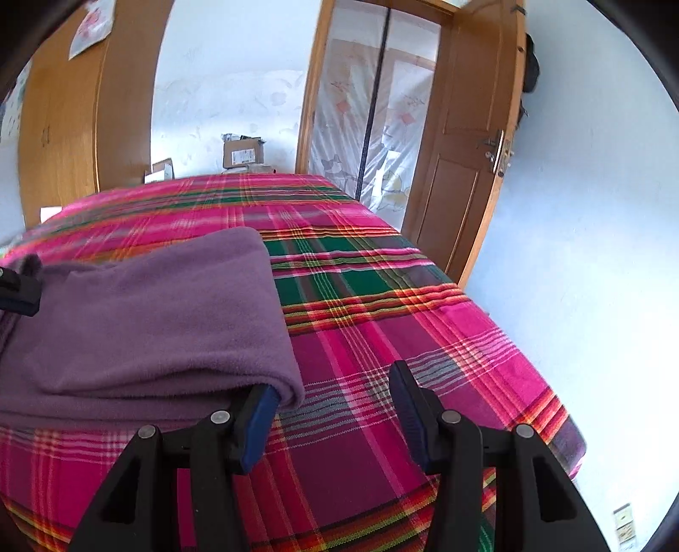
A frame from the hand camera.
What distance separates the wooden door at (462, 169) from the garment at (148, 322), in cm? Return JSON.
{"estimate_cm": 128.7}
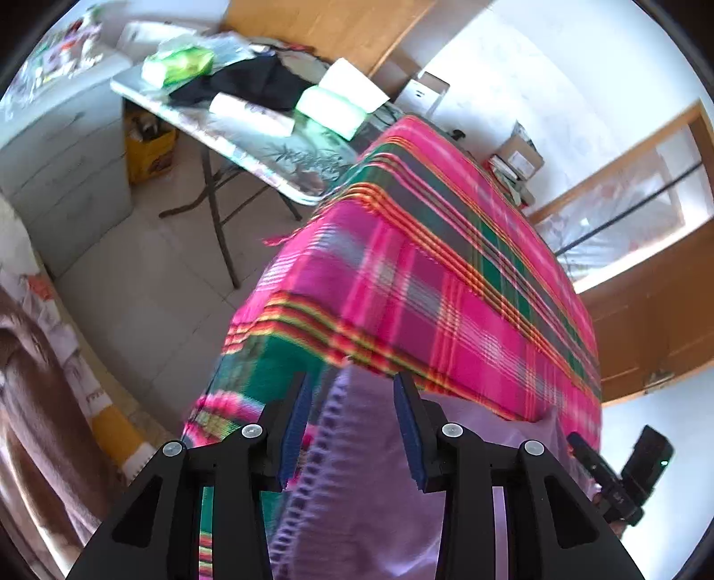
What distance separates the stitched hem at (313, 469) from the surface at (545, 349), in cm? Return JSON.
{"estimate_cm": 35.6}
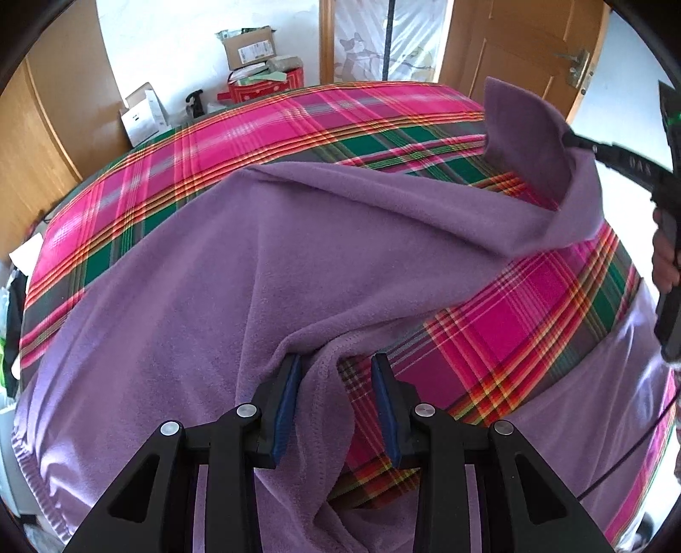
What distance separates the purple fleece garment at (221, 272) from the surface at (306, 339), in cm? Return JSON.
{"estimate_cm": 7.1}
